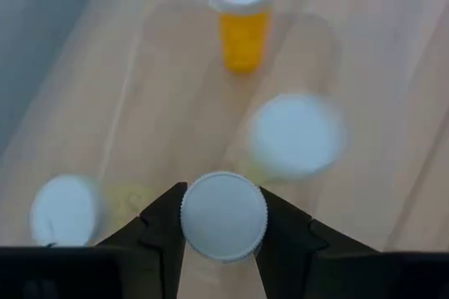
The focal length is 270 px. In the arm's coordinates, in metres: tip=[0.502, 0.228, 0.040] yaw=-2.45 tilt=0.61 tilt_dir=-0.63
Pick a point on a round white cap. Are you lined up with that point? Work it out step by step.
Round white cap: pixel (224, 217)
Where the gripper would land if lowered straight down: (221, 198)
Error right in the picture ≈ 0.004 m
Error up in the picture ≈ -0.007 m
Picture right, in the arm's axes = (cos(yaw), sin(yaw)) = (cos(-2.45), sin(-2.45)) = (-0.770, -0.638)
Picture up, in the arm's axes = (-sin(yaw), cos(yaw)) = (0.638, -0.770)
Move = error right × picture right + error up × picture up = 0.004 × (-0.770, -0.638) + (-0.007) × (0.638, -0.770) = (-0.008, 0.003) m
Goal = tip + move = (0.502, 0.228) + (-0.008, 0.003) = (0.494, 0.231) m
Length of the move = √((-0.008)² + 0.003²) = 0.009 m
Lined up (within 0.02 m)? 0.009 < 0.02, so yes
